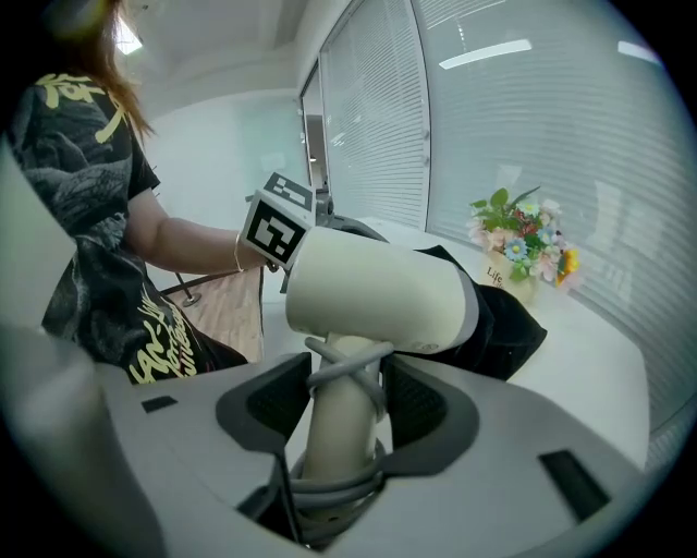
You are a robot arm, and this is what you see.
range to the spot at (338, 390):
79 mm
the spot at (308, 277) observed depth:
86 mm
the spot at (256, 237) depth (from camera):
151 mm
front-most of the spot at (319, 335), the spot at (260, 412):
the spot at (260, 412)
